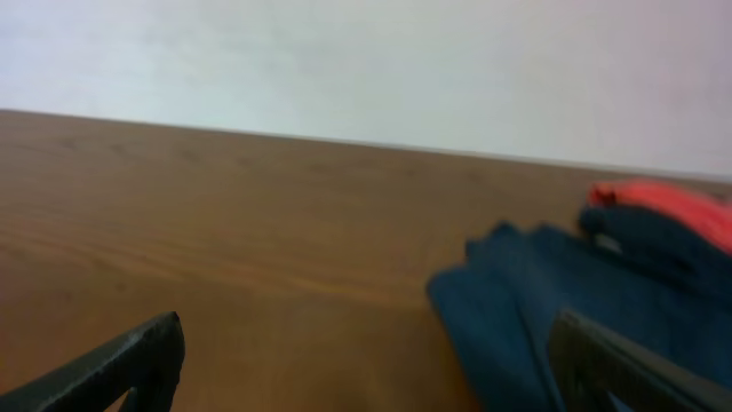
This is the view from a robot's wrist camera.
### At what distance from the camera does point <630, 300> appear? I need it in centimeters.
That's 29.8 centimeters.

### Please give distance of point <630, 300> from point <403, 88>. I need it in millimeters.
About 395 millimeters.

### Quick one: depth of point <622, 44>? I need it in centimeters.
Point <622, 44> sits about 49.1 centimeters away.

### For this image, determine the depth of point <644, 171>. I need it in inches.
The depth is 22.5 inches.

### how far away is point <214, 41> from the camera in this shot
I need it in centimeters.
Roughly 56.3 centimeters from the viewpoint.

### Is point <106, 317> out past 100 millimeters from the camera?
Yes

